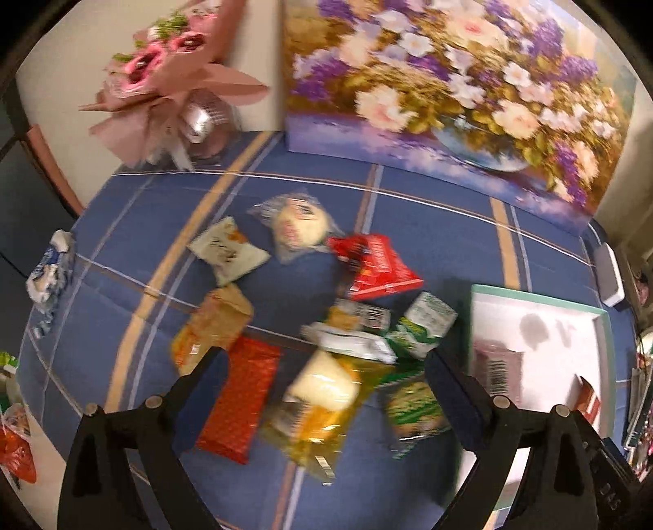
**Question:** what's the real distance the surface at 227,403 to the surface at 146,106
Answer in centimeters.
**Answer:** 39.9 cm

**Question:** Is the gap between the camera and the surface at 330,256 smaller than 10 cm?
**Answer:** no

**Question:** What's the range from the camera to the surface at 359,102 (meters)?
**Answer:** 0.298 m

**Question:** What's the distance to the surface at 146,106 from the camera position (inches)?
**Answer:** 8.8 in

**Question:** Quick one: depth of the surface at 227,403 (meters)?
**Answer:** 0.195 m

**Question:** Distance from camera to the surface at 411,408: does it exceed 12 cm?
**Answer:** yes

